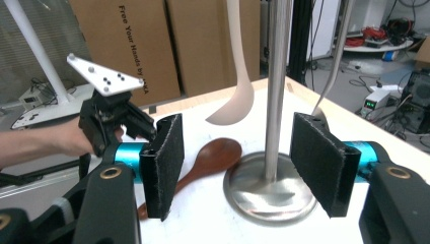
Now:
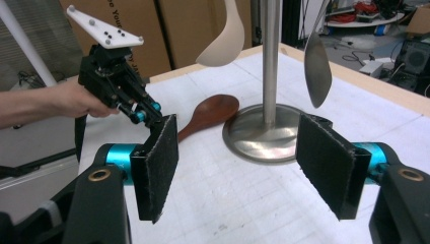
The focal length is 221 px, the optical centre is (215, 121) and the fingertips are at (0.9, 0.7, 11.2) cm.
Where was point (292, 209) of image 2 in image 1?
out of view
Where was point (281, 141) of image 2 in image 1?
[281, 197]
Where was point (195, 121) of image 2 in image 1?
[197, 168]
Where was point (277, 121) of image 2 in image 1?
[278, 174]
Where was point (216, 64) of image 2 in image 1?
[225, 124]
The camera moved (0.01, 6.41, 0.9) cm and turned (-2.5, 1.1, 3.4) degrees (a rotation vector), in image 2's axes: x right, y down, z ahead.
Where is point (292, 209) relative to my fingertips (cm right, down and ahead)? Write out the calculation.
Same point in image 1: out of view, so can't triangulate
Depth by eye ≈ 23.8 cm
Right of the camera ≈ 8.4 cm
Down from the camera ≈ 9.6 cm
Offset = (right, down, depth) − fingertips = (8.4, 9.6, 23.8) − (0.9, 0.7, 11.2) = (7.5, 8.9, 12.6) cm
Between the fingers? no
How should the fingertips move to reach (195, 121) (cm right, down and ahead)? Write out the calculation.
Same point in image 1: (197, 168)
Lens distortion: small
Corrected for the turn = (197, 168) rotated by (2.5, -1.1, -3.4) degrees = (195, 159)
Parallax in y = 159 − 121 = 38 px
Pixels from centre = 159 − 121 = 38 px
Depth = (focal length × move down − pixels from centre × move ahead) / parallax = (221 × 6.41 − 38 × 0.9) / 38 = (1416.61 − 34.2) / 38 = 1382.41 / 38 = 36.4 cm
Right of the camera = (x − centre x) × depth / focal length = (195 − 215) × 36.4 / 221 = -3.3 cm
Down from the camera = (y − centre y) × depth / focal length = (121 − 121) × 36.4 / 221 = 0.0 cm
Offset = (right, down, depth) − fingertips = (-3.3, 0.0, 36.4) − (0.9, 0.7, 11.2) = (-4.2, -0.7, 25.2) cm
Between the fingers? no
